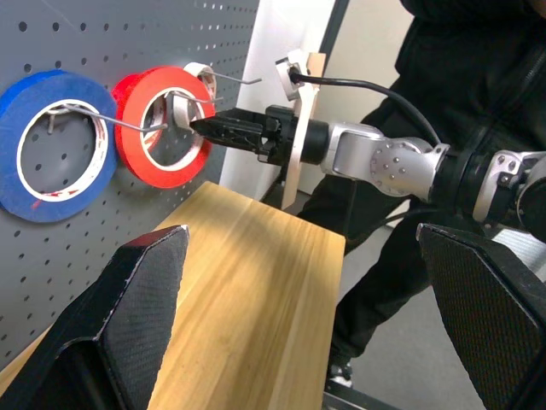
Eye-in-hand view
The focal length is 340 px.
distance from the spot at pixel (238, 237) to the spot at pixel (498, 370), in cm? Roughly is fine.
Around 46 centimeters, point to point.
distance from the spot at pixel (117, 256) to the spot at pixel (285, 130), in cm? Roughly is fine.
Around 30 centimeters, point to point.
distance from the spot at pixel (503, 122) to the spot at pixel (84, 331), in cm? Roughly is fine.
Around 66 centimeters, point to point.
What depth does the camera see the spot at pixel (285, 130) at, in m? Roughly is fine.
Depth: 0.35 meters.
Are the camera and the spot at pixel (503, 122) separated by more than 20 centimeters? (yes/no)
yes
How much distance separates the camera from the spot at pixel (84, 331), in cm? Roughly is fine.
The camera is 6 centimeters from the spot at pixel (84, 331).
